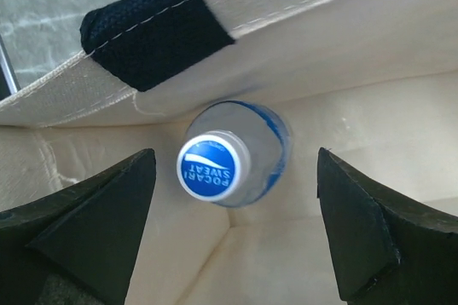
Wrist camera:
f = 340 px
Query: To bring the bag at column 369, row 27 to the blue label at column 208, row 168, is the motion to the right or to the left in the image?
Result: left
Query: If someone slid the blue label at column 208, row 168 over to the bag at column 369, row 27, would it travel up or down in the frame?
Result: up
